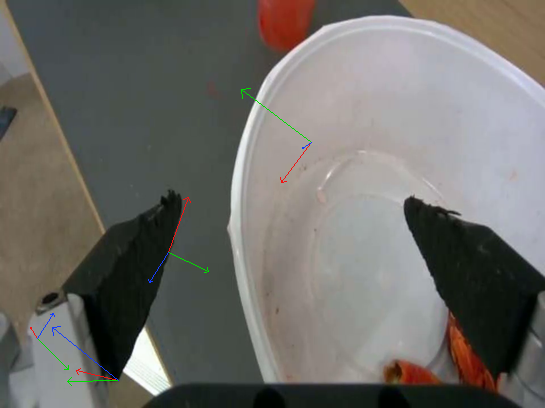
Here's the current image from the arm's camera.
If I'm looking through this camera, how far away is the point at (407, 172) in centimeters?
Approx. 25.9 cm.
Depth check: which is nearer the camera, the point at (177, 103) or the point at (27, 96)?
The point at (177, 103).
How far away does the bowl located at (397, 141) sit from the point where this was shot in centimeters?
Approx. 24.8 cm.
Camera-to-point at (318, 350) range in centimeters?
Approx. 19.9 cm.
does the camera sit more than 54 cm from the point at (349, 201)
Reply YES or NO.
NO.
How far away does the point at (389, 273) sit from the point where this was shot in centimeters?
Approx. 22.5 cm.
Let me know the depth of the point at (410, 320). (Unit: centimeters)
Approx. 21.3 cm.
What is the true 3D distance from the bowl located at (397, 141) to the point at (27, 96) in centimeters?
Approx. 143.5 cm.
